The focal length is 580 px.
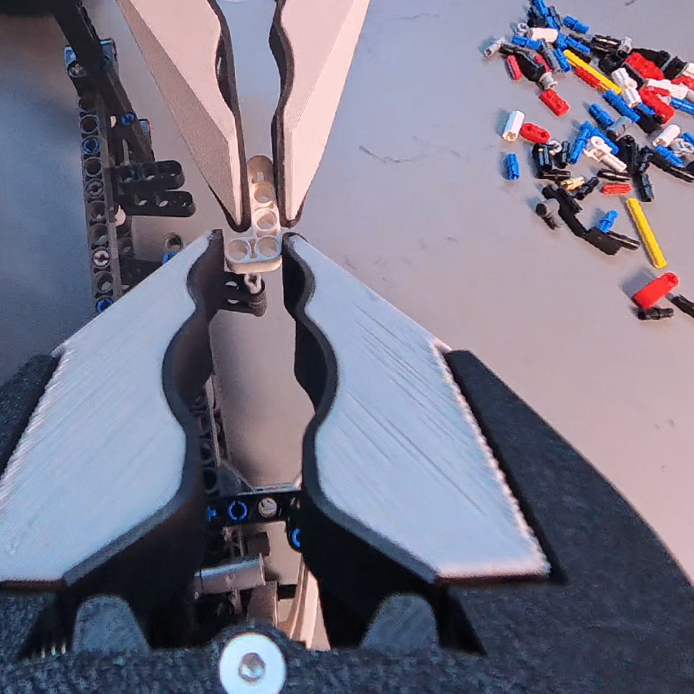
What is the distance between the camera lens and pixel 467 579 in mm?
69

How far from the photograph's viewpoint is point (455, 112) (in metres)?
0.32

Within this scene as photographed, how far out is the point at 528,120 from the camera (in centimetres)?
32.8

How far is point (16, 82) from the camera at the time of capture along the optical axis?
0.804 feet

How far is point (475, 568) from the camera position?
2.74 inches

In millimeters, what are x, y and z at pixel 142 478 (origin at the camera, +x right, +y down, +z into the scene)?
(-27, 17, 73)

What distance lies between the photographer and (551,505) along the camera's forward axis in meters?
0.08

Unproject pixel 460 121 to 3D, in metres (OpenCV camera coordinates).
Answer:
(0.058, -0.123, 0.314)

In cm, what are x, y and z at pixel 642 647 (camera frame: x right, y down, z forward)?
(2.8, 2.9, 6.5)

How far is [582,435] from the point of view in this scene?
0.888ft

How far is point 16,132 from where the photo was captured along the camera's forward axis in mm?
237

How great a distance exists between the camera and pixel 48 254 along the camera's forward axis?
225 mm
